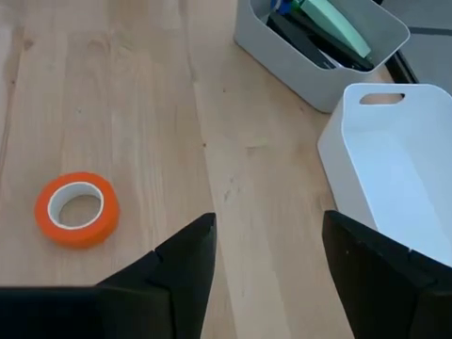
For alignment with the orange tape at (78, 207), the direction of travel is left.
Moving straight along its axis, the tool tip reaches the level of the orange tape at (78, 207) after 0.15m.
Moving straight along its axis, the tool tip reaches the level of the white bin at (427, 188) after 0.23m.
